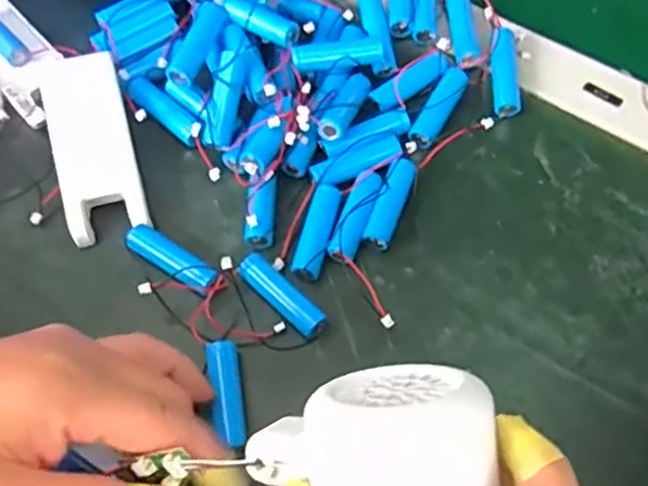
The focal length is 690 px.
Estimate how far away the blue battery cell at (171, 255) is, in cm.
34.2
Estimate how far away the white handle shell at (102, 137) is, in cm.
36.1
